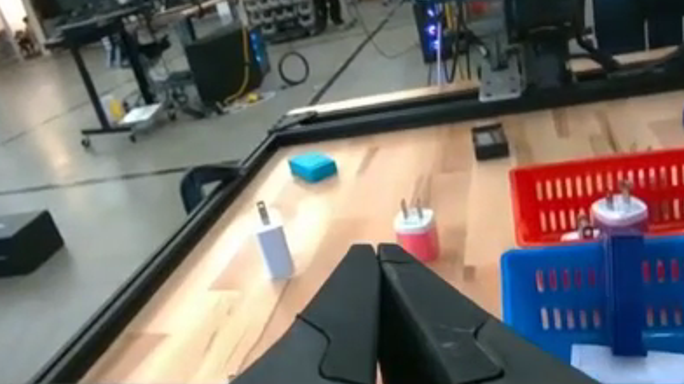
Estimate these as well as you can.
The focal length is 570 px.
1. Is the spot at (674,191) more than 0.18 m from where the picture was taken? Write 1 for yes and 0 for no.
1
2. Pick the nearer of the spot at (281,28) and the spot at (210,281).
The spot at (210,281) is closer.
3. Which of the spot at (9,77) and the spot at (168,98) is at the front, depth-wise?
The spot at (168,98) sits closer.
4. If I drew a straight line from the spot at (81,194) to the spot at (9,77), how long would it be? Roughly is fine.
approx 2.9 m
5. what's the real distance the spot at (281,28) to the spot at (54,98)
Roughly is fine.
The distance is about 2.3 m.
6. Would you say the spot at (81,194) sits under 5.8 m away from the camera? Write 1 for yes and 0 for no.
1
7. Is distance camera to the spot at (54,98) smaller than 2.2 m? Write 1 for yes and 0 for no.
0
